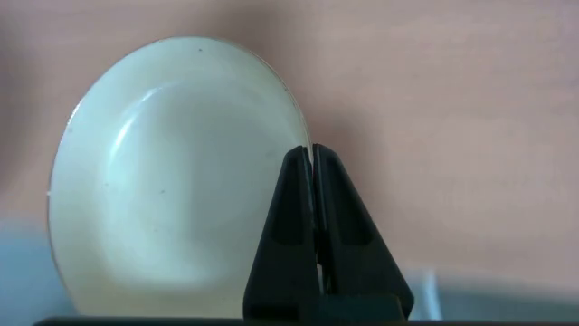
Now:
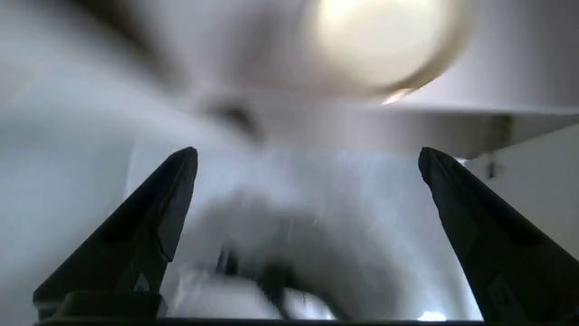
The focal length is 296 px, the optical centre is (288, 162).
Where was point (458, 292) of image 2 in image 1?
out of view
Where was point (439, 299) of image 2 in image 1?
out of view
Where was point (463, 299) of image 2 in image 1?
out of view
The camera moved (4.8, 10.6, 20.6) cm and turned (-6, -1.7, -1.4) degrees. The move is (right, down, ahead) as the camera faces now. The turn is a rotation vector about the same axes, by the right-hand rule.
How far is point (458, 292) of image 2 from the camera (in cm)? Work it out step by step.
In image 1: out of view, so can't triangulate
Depth by eye ≈ 62.4 cm
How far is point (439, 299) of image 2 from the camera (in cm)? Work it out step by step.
In image 1: out of view, so can't triangulate
Depth by eye ≈ 63.2 cm
